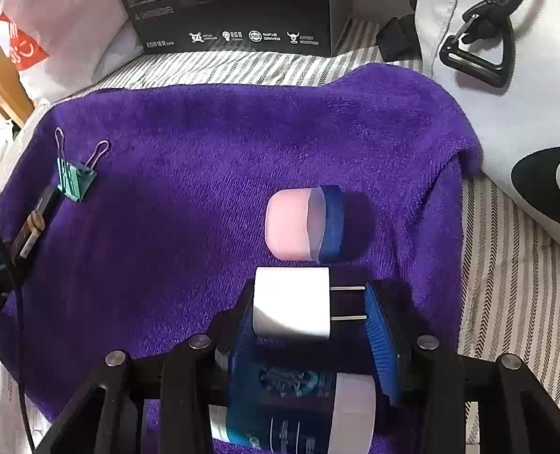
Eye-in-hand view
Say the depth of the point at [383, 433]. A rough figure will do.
9 centimeters.

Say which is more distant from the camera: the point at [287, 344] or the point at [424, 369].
The point at [287, 344].

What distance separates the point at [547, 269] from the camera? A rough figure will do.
11 centimeters.

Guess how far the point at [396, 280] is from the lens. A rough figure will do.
12 centimeters.

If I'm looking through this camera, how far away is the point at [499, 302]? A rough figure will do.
11 centimeters.

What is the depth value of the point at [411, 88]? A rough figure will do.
12 centimeters.

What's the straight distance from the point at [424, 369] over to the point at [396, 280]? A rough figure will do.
6 centimeters.

